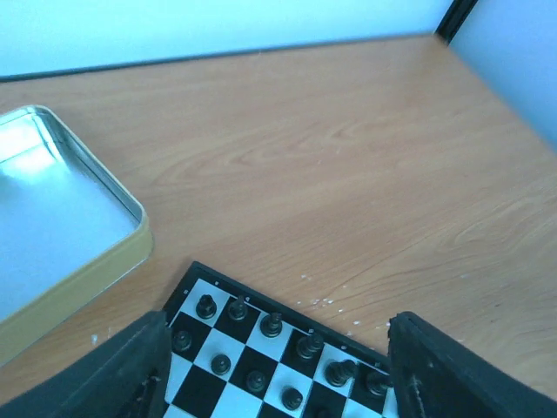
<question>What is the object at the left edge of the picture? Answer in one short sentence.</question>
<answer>It is a shallow metal tin or tray with a shiny inside.</answer>
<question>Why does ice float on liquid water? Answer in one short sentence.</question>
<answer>Ice floats because it is less dense than liquid water.</answer>
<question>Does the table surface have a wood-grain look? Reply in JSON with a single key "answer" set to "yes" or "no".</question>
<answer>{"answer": "yes"}</answer>
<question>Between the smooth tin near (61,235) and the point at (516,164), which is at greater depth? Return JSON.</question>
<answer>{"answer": "point at (516,164)"}</answer>
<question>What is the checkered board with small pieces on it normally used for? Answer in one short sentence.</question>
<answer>It is normally used for playing chess.</answer>
